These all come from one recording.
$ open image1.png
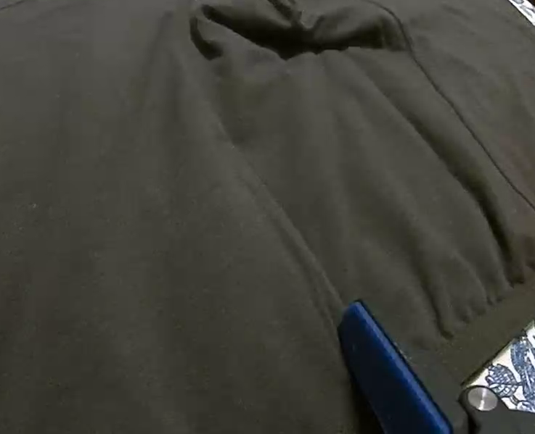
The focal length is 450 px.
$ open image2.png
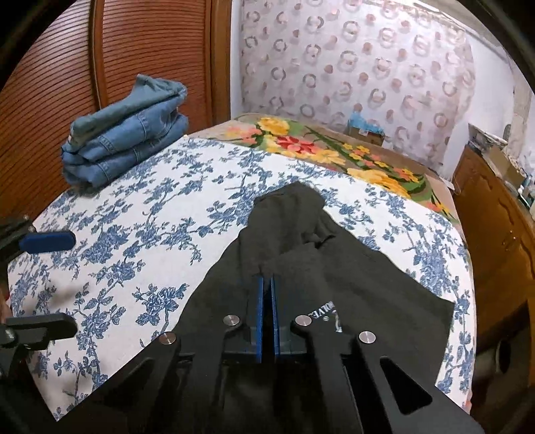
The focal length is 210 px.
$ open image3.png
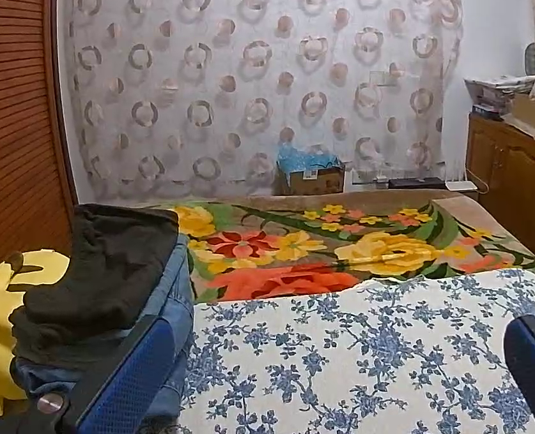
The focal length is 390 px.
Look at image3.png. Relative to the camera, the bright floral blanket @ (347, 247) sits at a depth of 1211 millimeters.
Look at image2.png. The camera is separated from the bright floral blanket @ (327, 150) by 937 millimeters.
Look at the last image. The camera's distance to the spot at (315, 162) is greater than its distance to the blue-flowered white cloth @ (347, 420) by 1759 millimeters.
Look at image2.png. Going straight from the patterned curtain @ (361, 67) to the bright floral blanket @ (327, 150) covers 1232 millimeters.
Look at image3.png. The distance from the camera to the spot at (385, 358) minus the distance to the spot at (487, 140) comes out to -1572 millimeters.
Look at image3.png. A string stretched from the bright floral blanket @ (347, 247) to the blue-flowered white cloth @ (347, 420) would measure 882 millimeters.
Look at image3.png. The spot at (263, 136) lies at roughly 2191 millimeters from the camera.
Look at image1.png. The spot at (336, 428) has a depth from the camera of 105 millimeters.
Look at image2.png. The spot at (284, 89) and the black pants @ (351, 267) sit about 2125 millimeters from each other.
